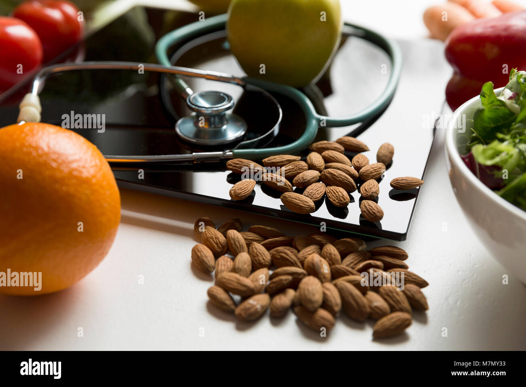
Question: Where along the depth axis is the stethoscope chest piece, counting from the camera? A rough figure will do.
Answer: approximately 56 centimeters

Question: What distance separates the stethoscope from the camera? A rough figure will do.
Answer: approximately 56 centimeters

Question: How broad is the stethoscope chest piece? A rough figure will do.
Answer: approximately 5 centimeters

